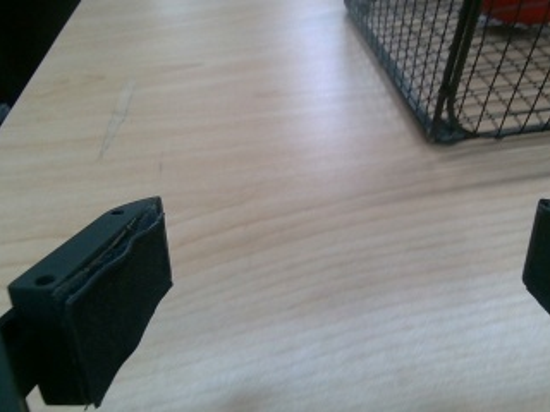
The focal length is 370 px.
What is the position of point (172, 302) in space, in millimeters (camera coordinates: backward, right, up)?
(-152, -40, -38)

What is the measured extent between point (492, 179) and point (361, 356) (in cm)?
11.1

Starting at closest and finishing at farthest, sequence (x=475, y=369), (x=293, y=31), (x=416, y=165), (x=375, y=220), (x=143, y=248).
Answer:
1. (x=143, y=248)
2. (x=475, y=369)
3. (x=375, y=220)
4. (x=416, y=165)
5. (x=293, y=31)

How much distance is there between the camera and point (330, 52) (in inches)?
10.86

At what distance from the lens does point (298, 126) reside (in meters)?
0.219

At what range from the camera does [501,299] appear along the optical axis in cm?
13.5

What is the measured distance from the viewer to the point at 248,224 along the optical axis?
0.570 feet

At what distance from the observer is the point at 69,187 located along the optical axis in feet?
0.669

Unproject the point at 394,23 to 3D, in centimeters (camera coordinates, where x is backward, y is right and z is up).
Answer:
(-27.4, 9.0, 13.9)

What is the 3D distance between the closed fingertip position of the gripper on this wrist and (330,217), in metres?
0.059

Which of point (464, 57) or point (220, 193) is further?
point (220, 193)

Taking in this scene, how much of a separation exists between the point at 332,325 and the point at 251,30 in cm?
26.3

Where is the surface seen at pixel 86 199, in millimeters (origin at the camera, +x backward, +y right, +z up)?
(-196, -94, 3)

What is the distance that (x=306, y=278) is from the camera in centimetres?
15.1

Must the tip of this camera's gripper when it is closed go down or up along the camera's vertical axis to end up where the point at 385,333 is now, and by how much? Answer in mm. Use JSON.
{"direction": "down", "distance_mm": 39}

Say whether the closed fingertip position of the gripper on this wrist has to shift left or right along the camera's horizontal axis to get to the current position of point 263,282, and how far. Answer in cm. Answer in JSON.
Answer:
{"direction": "left", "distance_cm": 2.4}

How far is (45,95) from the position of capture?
271 mm

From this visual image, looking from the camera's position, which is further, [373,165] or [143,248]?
[373,165]

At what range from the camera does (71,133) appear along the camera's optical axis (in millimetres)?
237

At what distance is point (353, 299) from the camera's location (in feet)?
0.469

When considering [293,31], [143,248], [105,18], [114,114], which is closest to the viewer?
[143,248]

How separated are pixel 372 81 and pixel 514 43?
114 millimetres

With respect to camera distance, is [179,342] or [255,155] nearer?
[179,342]

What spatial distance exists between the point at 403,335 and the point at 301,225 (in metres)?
0.064

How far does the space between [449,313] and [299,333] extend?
56 millimetres

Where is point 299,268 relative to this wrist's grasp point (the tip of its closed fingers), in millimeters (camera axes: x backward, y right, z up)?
(-43, -9, -19)

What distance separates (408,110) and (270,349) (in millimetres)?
160
